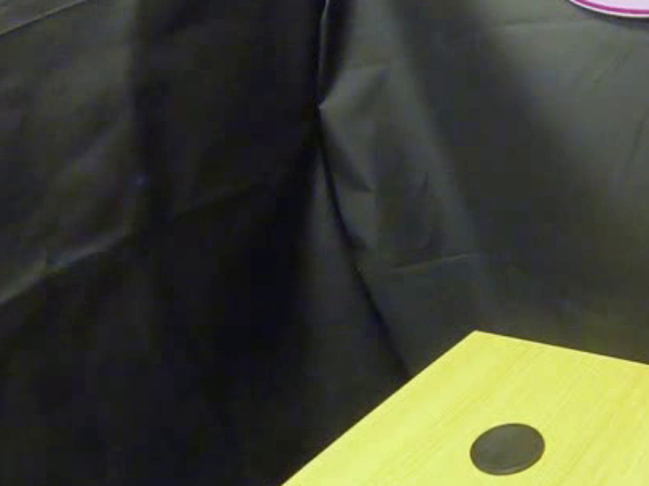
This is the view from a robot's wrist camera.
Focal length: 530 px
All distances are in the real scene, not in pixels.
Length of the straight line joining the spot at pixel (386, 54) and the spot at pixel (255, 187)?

Approximately 25.3 cm

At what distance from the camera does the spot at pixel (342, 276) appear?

Approximately 75.7 cm

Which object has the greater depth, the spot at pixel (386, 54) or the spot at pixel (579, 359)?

The spot at pixel (386, 54)

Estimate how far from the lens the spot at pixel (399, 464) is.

Approximately 30.8 cm

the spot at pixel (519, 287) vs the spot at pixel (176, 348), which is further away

The spot at pixel (176, 348)

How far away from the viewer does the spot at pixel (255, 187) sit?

Approximately 73.4 cm

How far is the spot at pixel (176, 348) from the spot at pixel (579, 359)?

Approximately 54.1 cm

